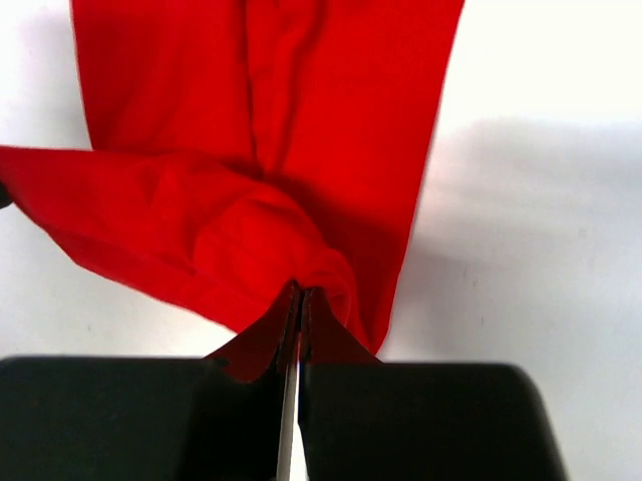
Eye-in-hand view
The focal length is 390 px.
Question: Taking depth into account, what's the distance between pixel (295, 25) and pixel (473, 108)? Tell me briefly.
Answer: Approximately 0.099 m.

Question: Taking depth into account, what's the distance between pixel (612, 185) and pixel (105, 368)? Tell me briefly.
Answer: Approximately 0.210 m.

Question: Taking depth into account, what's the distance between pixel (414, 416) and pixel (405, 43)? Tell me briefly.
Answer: Approximately 0.193 m.

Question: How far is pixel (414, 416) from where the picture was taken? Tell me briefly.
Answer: That's 0.031 m.

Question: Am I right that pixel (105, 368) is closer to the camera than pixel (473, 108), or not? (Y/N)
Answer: Y

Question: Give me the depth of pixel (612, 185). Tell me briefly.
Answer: Close to 0.176 m.

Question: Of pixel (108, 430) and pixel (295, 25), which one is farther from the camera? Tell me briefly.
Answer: pixel (295, 25)

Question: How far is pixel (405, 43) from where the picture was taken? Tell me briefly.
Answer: 0.186 m from the camera.

